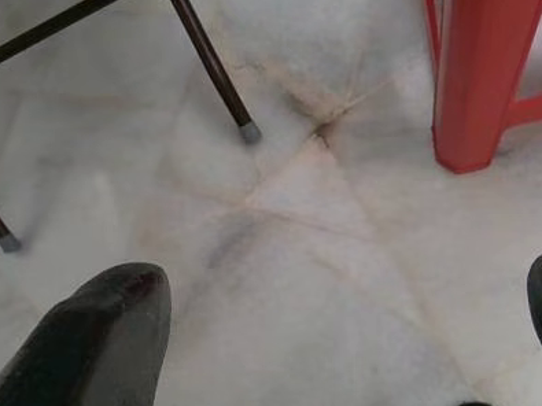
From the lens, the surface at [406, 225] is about 65 cm away.
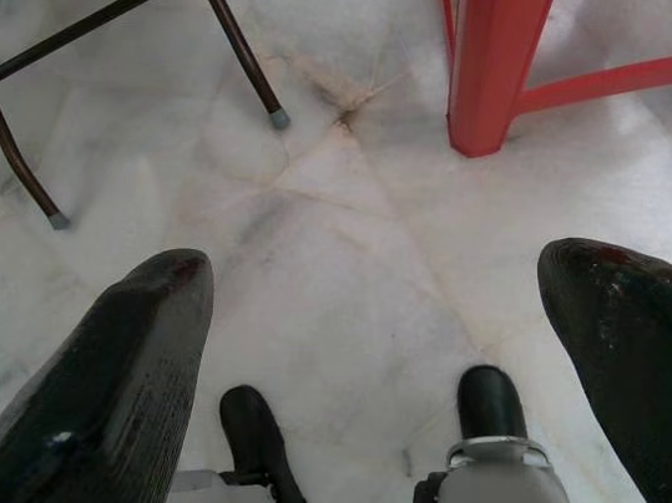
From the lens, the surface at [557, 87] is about 51 cm away.
